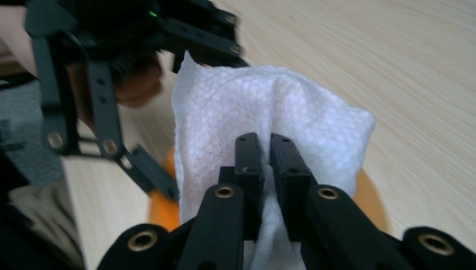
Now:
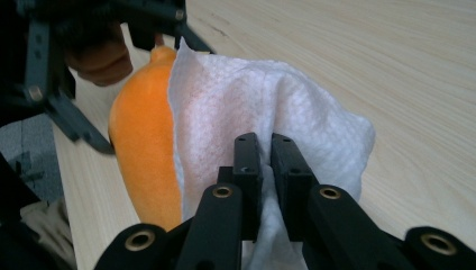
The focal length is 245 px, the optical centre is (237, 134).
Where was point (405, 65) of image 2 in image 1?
[419, 84]
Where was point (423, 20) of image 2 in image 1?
[439, 37]
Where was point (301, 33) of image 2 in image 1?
[316, 35]
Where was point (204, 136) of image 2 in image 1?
moved
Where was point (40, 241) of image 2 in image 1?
[34, 228]
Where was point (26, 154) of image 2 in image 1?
[6, 122]
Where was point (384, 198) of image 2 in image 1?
[392, 221]
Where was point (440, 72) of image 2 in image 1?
[452, 95]
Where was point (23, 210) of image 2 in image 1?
[12, 193]
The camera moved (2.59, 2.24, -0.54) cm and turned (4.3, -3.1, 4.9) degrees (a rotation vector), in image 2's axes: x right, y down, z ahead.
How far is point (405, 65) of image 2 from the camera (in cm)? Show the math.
In image 1: (419, 84)
Lens distortion: small
With the camera's turn undone = (419, 84) rotated by (-4.3, 3.1, -4.9) degrees = (433, 85)
Disparity in x = 433 − 405 = 28 px
Pixels from centre = 433 − 237 = 196 px
Depth = (focal length × move right − pixels from centre × move ahead) / disparity = (245 × 2.59 − 196 × (-0.54)) / 28 = (634.55 − (-105.84)) / 28 = 740.39 / 28 = 26.4 cm
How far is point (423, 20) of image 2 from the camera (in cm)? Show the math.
In image 1: (439, 37)
Lens distortion: small
With the camera's turn undone = (439, 37) rotated by (-4.3, 3.1, -4.9) degrees = (447, 36)
Disparity in x = 447 − 423 = 24 px
Pixels from centre = 447 − 237 = 210 px
Depth = (focal length × move right − pixels from centre × move ahead) / disparity = (245 × 2.59 − 210 × (-0.54)) / 24 = (634.55 − (-113.4)) / 24 = 747.95 / 24 = 31.2 cm
